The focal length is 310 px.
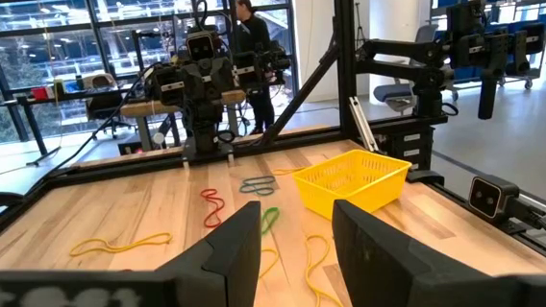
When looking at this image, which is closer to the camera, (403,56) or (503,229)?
(503,229)

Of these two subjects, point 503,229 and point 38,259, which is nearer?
point 503,229

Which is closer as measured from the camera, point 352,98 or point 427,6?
point 352,98

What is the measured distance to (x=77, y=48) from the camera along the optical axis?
3.69 metres

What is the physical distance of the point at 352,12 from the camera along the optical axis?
0.70m

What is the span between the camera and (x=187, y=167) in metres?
0.73

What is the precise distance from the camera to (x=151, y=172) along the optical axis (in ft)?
2.41

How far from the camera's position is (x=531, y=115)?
10.980ft

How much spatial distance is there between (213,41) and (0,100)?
4354 mm

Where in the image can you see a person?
(251, 33)

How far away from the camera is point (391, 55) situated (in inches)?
32.91

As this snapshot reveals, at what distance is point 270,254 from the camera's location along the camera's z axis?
392mm

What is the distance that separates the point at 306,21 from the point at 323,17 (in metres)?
0.24

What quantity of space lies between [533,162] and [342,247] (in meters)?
2.94

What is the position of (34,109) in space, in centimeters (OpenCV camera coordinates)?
(-275.6, -50.4, 355.2)

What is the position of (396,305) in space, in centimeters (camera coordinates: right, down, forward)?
(2.6, 3.2, 6.5)

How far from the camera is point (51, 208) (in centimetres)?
59.7

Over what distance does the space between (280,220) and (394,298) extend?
41.0 cm
